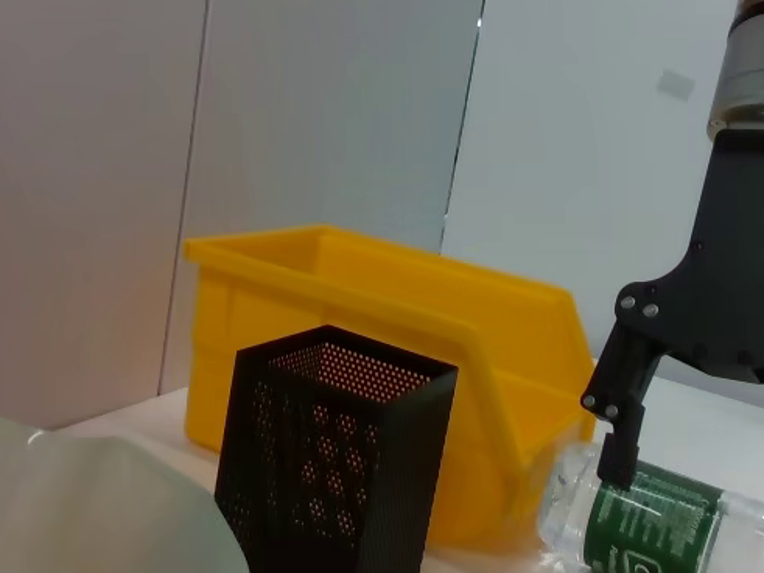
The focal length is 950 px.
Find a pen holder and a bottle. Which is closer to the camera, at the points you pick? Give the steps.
Pen holder: pixel (336, 424), depth ~ 36.6 cm
Bottle: pixel (707, 548), depth ~ 44.1 cm
Comparison: 36.6 < 44.1
Closer: pen holder
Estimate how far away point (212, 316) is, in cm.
53.0
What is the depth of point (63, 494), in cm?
40.7
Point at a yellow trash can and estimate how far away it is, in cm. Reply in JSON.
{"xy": [509, 330], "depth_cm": 58.5}
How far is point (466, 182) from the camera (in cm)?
96.6
